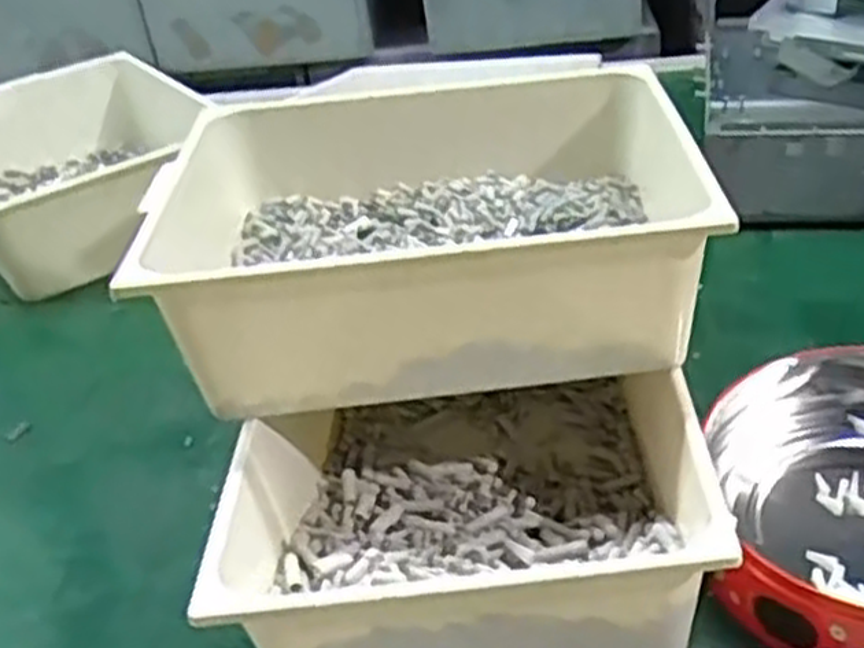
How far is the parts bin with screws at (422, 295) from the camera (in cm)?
70.9
